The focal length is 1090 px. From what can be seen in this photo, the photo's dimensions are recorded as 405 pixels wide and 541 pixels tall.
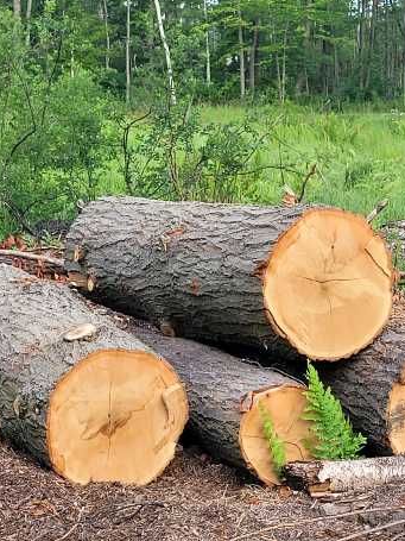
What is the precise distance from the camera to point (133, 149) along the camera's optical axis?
35.4ft

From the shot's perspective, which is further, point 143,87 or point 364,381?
point 143,87

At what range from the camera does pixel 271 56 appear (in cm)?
4523

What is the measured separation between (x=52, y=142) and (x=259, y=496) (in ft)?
19.3

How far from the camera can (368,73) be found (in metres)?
48.1

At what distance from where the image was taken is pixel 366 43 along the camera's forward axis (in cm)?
4924

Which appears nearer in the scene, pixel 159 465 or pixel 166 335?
pixel 159 465

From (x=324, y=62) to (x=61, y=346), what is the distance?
4415 cm

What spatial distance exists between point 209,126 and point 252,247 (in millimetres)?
5082

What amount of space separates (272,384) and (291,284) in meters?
0.49

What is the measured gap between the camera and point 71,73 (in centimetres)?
1060

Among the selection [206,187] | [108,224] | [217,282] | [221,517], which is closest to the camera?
[221,517]

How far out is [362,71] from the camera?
155 feet

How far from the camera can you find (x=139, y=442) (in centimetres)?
510

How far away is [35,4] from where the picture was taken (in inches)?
1814

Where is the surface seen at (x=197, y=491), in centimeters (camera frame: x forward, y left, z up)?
(503, 2, -103)

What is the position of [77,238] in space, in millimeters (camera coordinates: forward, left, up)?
(6603, 748, 189)

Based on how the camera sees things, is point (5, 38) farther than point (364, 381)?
Yes

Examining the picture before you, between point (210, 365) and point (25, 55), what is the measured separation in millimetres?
6521

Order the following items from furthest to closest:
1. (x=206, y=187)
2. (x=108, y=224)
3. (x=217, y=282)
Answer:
(x=206, y=187) → (x=108, y=224) → (x=217, y=282)

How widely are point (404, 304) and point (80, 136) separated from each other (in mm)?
4912

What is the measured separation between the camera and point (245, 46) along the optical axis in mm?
42240

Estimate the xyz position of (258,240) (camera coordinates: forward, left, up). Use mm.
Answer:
(5285, -271, 142)
